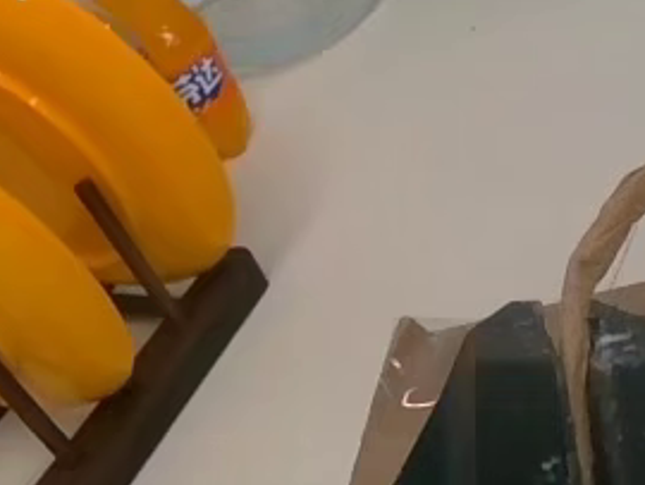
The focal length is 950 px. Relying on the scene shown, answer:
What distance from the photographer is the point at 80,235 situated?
40.2cm

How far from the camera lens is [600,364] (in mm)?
77

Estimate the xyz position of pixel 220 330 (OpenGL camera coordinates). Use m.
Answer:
(-0.042, -0.038, -0.415)

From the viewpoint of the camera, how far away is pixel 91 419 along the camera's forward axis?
385 millimetres

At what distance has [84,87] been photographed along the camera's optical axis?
33.7 centimetres

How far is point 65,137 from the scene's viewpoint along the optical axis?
1.155 feet

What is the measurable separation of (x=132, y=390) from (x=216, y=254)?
0.064 m

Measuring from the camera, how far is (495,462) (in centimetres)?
6.7

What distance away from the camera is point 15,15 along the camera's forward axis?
0.328m

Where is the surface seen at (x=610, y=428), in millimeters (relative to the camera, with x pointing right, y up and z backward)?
(22, -14, -69)

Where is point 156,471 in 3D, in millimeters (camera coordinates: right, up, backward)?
(-62, -89, -377)

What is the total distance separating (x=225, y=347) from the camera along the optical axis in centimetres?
41.6

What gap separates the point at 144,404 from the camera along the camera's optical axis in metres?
0.384
